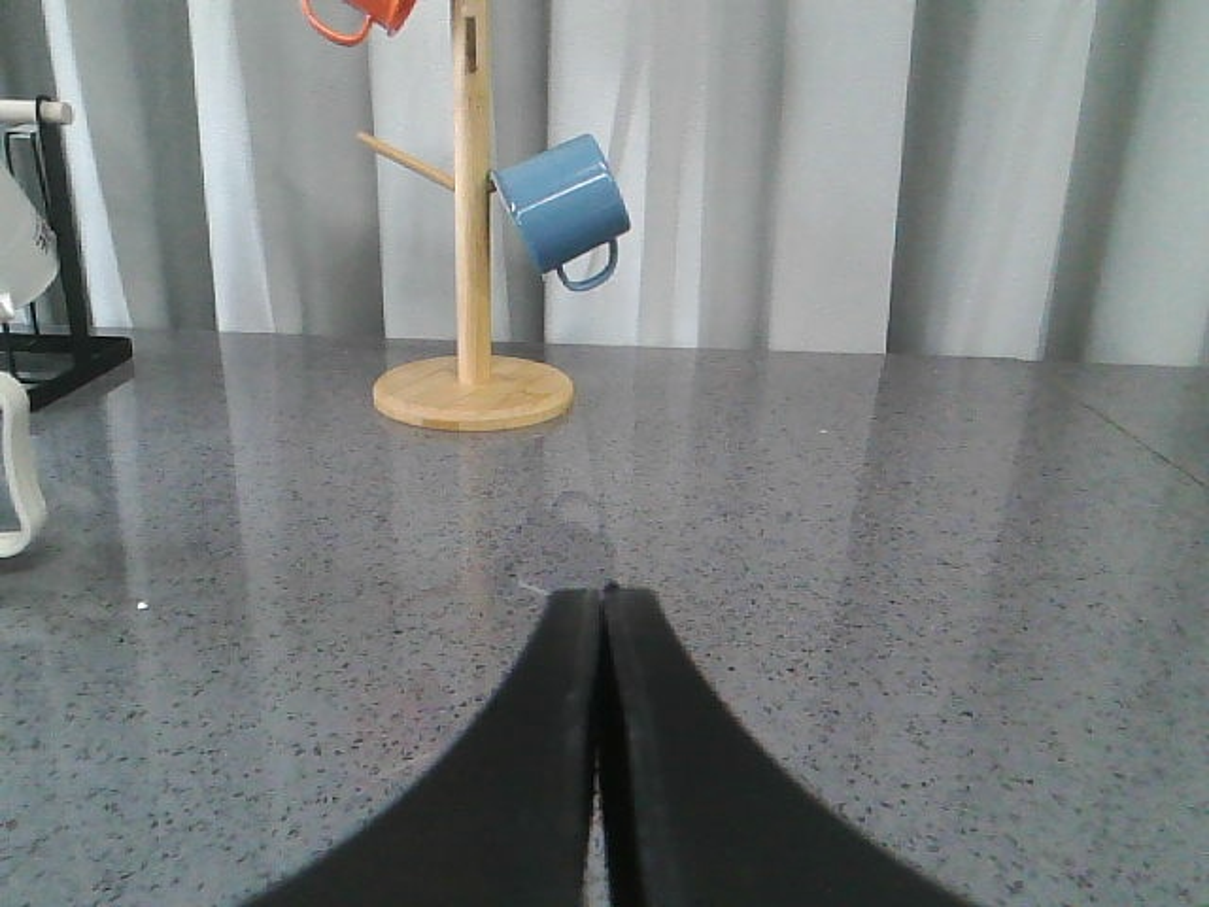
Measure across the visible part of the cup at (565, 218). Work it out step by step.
True span ≈ 6.5 cm
Endpoints: (523, 238), (619, 194)
Span in the image = sqrt((619 - 523)^2 + (238 - 194)^2) = 106 px
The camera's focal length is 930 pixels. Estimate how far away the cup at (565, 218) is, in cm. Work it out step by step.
Depth = focal length * true span / span in the image = 930 * 6.5 / 106 = 57.0 cm
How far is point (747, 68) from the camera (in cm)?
69.9
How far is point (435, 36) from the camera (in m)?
0.693
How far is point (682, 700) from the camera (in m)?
0.085
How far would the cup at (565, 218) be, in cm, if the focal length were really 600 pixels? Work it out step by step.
Depth = focal length * true span / span in the image = 600 * 6.5 / 106 = 36.8 cm
